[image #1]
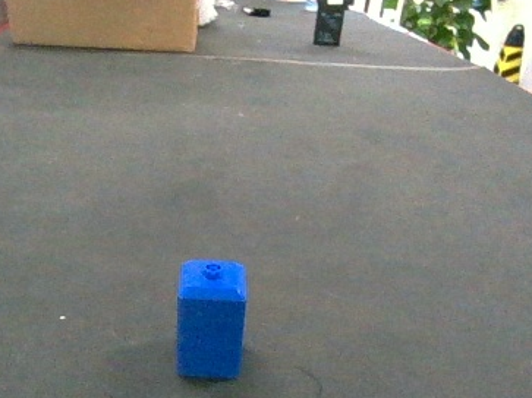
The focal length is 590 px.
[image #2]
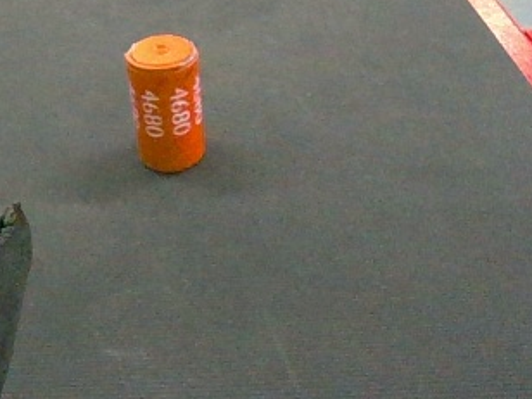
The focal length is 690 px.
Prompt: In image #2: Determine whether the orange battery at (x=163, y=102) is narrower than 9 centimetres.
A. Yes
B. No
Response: A. Yes

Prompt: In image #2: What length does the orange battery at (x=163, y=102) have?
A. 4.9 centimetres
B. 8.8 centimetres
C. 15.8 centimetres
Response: B. 8.8 centimetres

